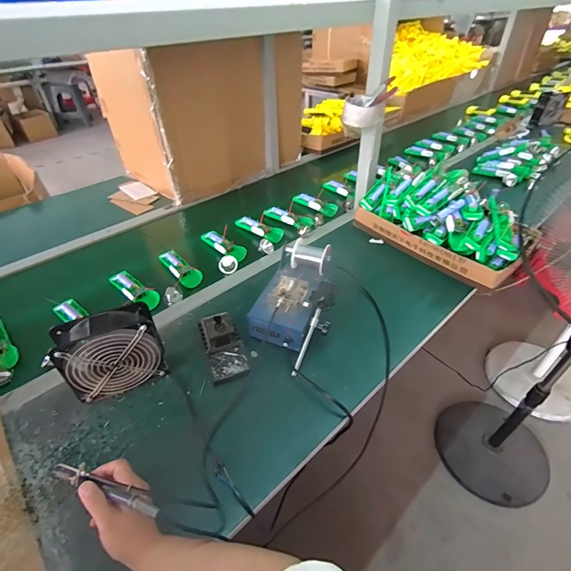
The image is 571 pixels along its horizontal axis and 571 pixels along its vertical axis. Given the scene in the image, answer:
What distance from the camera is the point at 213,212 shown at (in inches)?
44.57

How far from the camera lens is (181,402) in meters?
0.564

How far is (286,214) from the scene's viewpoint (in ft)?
3.267

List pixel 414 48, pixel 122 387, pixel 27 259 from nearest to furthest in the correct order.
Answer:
pixel 122 387 < pixel 27 259 < pixel 414 48

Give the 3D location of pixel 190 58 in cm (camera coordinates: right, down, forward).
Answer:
(-22.8, -54.8, 83.5)

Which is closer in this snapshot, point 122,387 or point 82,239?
point 122,387

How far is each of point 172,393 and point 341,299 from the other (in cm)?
35.2

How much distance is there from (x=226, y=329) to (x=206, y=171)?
25.62 inches

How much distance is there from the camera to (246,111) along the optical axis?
1.027 metres

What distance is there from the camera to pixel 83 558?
1.305 feet

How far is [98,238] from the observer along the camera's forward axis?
0.911 m

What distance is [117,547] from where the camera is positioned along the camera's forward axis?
37.2 cm

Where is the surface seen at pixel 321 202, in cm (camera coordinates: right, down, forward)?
(10.8, -25.1, 104.7)

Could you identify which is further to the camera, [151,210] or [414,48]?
[414,48]

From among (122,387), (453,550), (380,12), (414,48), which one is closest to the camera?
(122,387)

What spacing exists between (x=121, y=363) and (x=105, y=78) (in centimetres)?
88.7

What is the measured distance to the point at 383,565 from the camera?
0.883 meters

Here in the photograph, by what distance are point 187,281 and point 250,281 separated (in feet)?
0.471

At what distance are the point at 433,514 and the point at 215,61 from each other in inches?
54.25

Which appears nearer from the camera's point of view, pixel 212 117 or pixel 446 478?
pixel 212 117

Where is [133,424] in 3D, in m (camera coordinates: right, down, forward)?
(-0.232, 0.212, 0.529)

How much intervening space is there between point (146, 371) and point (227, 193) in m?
0.712

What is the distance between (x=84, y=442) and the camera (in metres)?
0.499
